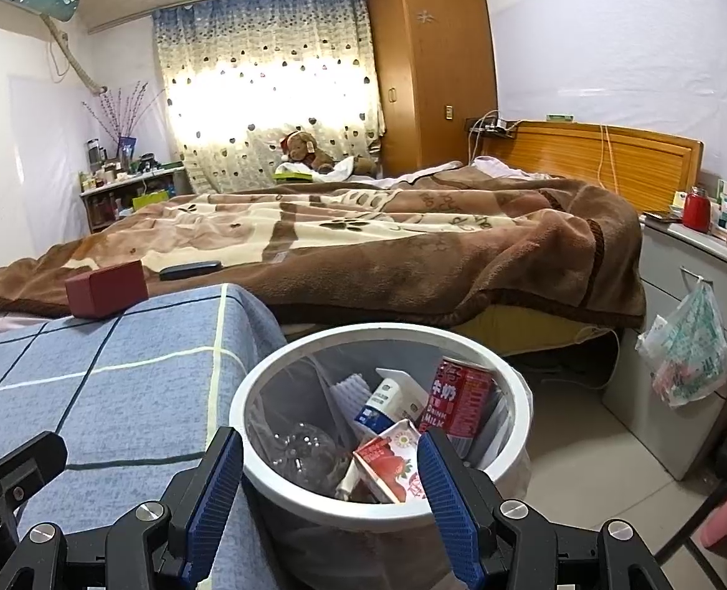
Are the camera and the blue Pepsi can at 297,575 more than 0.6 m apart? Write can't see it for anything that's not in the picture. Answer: can't see it
The can at 460,402 or the spot at pixel 585,61: which one is farther away from the camera? Answer in a sentence. Write can't see it for anything that's not in the picture. Answer: Given the can at 460,402 and the spot at pixel 585,61, the farther one from the lens is the spot at pixel 585,61.
Find the bin. Give the pixel, then the depth in m. Write can't see it for anything that's not in the picture. Answer: 513,389, 0.3 m
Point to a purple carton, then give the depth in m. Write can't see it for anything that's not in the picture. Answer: can't see it
